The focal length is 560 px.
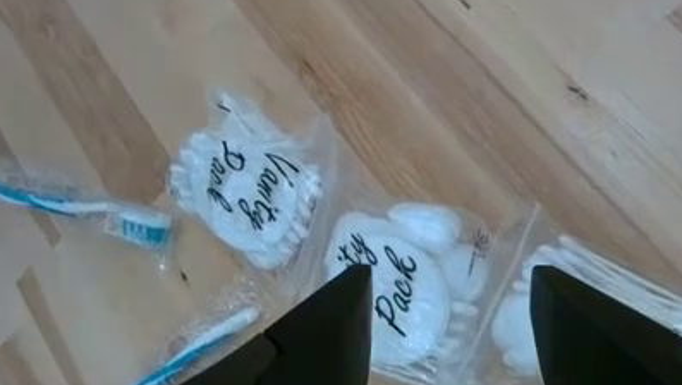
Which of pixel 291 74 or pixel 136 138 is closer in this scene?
pixel 291 74

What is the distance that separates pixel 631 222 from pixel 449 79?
11.3 centimetres

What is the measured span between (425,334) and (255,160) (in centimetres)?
11.7

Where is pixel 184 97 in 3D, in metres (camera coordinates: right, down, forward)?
(-0.092, -0.057, 0.342)

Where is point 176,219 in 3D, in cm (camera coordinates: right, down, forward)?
(-9.4, 1.5, 33.3)

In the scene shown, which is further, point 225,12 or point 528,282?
point 225,12

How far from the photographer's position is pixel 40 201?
1.211ft

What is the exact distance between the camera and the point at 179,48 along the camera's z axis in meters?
0.349

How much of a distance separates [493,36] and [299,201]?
0.129 metres

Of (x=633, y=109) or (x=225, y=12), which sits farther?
(x=225, y=12)

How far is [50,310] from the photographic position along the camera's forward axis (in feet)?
1.174

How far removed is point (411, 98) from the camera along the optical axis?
28.8cm

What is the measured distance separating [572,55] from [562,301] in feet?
0.689

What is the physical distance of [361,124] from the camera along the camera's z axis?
29.6 centimetres

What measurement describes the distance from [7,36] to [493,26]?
0.333m

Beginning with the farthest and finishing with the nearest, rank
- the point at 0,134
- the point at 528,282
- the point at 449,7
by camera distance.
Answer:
the point at 0,134 → the point at 449,7 → the point at 528,282

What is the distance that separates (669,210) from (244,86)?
0.232 m

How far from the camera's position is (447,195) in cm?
27.4

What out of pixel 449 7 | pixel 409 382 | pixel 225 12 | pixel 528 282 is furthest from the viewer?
pixel 225 12

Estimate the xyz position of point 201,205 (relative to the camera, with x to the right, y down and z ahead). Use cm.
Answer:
(-7.0, 0.7, 29.4)

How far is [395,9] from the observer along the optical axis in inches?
11.74

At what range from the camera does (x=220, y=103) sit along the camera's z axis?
0.295m

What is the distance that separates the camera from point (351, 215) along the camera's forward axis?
273mm
